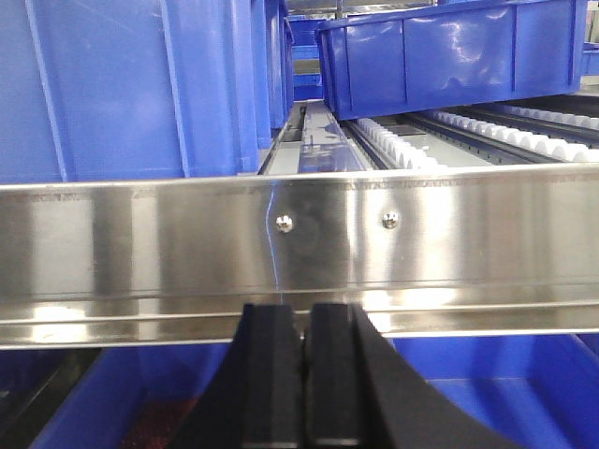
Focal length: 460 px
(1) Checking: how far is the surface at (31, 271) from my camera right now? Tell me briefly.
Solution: Approximately 26.6 cm.
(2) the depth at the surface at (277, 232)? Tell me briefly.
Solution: I'd estimate 25.5 cm.
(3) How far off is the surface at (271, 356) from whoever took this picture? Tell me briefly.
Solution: I'd say 8.8 cm.
